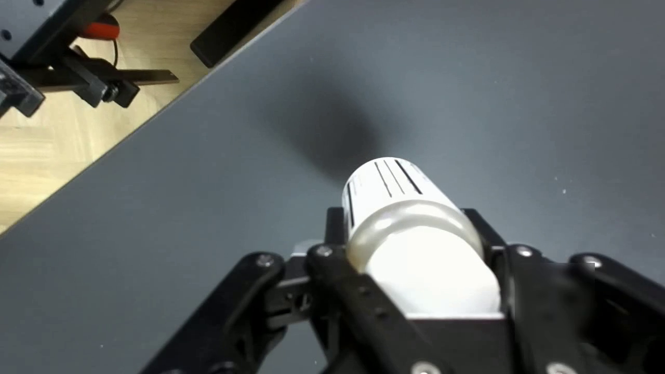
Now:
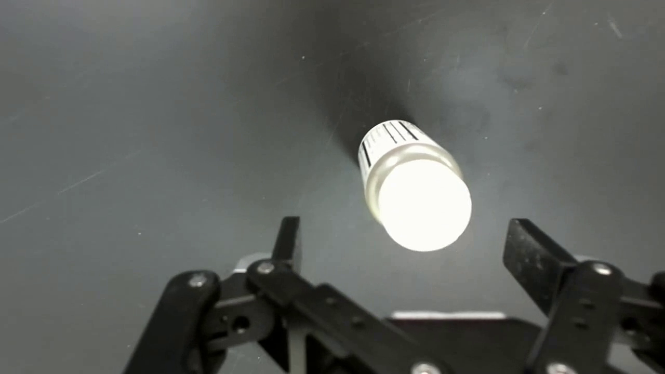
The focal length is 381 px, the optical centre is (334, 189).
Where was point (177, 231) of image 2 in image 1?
out of view
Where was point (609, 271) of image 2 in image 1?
on the gripper
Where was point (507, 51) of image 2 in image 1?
out of view
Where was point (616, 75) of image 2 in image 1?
out of view
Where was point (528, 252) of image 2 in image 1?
on the gripper
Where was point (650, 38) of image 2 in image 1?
out of view
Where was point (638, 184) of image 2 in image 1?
out of view
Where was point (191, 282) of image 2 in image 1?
on the gripper
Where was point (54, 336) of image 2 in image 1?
out of view
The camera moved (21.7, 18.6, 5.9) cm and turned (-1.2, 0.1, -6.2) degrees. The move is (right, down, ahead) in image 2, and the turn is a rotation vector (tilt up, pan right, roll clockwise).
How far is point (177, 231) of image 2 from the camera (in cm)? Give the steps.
In image 1: out of view, so can't triangulate
Depth by eye ≈ 29.3 cm
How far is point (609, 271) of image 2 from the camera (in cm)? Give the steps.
In image 1: it moves with the camera, so can't triangulate
Depth by eye ≈ 11.4 cm
